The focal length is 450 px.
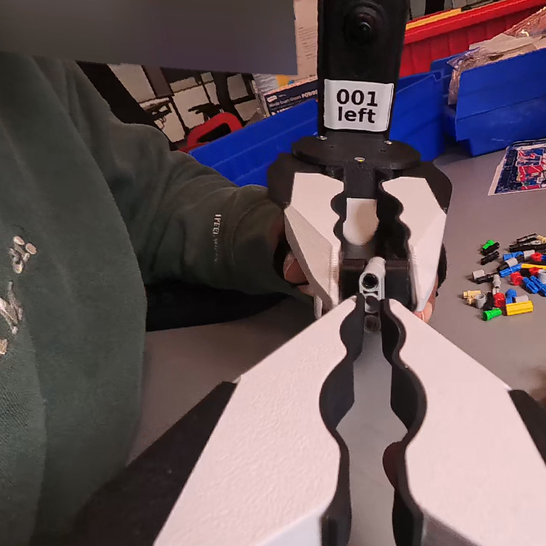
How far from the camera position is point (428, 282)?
0.16 metres

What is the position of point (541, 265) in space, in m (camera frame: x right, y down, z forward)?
(0.200, -0.006, 0.300)

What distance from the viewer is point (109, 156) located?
1.357ft

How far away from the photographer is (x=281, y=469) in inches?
2.90

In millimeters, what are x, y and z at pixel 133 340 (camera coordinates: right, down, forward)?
(-88, 49, 327)

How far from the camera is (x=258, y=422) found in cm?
8.5

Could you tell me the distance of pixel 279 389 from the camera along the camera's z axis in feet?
0.31

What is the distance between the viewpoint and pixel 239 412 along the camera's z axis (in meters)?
0.09

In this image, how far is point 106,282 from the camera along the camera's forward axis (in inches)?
12.80

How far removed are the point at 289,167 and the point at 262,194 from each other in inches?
5.27

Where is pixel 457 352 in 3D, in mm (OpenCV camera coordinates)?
(43, 19, 96)

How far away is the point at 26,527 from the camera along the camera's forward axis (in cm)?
22.7

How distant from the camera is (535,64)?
509 mm
